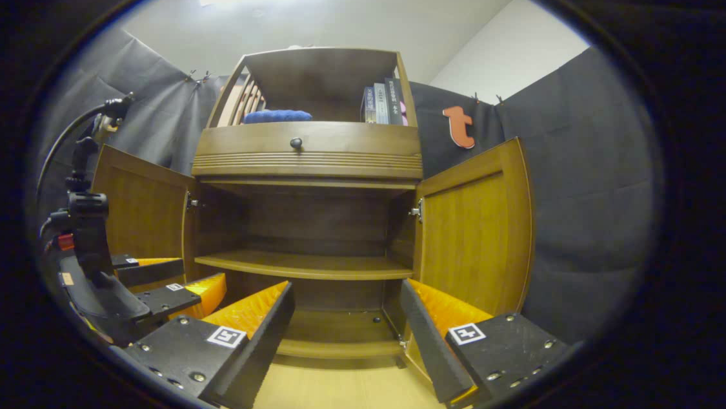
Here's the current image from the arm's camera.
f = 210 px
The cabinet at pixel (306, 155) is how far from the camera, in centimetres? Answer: 44 cm
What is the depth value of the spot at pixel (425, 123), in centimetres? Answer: 99 cm
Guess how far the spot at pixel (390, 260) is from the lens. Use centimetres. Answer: 67 cm
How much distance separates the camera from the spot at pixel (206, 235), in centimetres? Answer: 45 cm
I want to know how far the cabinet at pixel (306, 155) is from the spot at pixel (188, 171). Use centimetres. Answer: 68 cm
